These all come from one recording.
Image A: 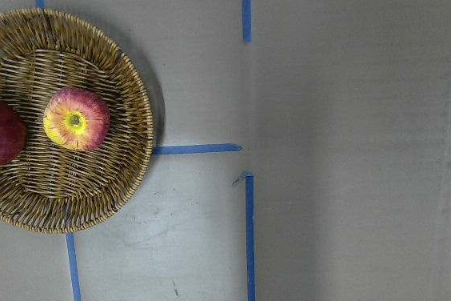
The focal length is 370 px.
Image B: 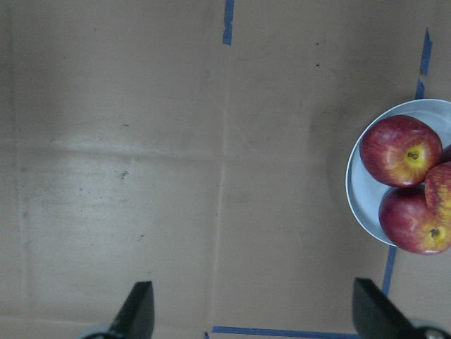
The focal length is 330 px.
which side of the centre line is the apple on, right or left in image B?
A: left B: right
B
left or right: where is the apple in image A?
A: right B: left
B
